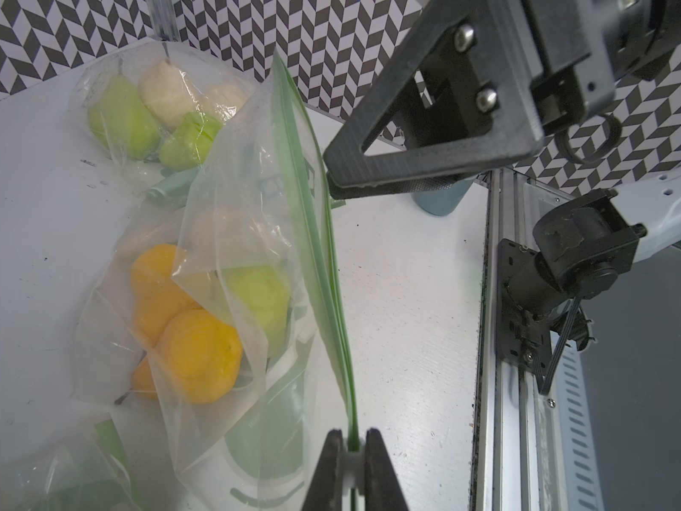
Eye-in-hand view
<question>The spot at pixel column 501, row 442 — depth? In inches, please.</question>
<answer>11.3 in.</answer>
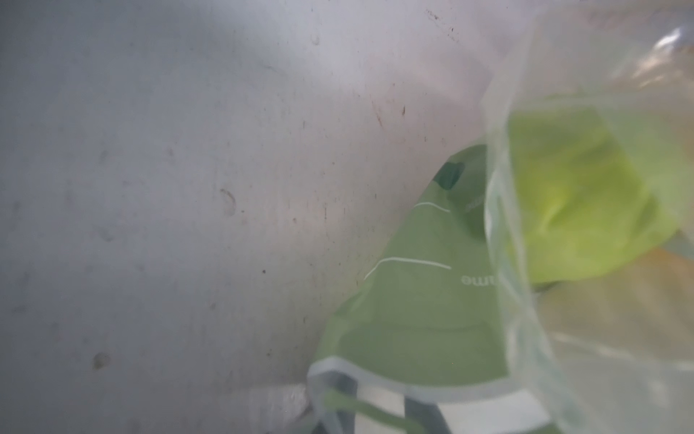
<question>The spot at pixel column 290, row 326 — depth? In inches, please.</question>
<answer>3.4 in.</answer>
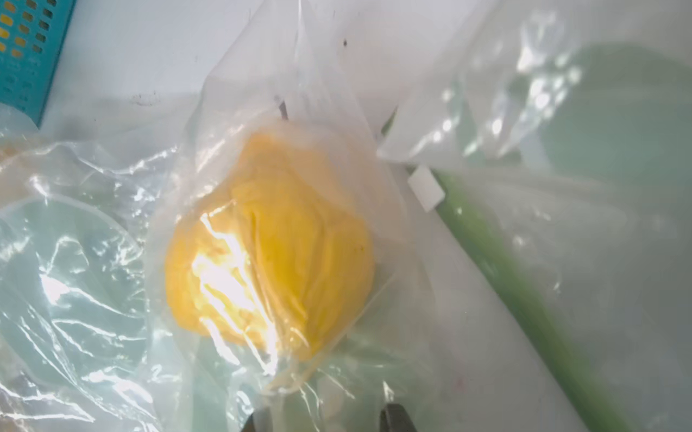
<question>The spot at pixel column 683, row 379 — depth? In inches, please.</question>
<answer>4.2 in.</answer>
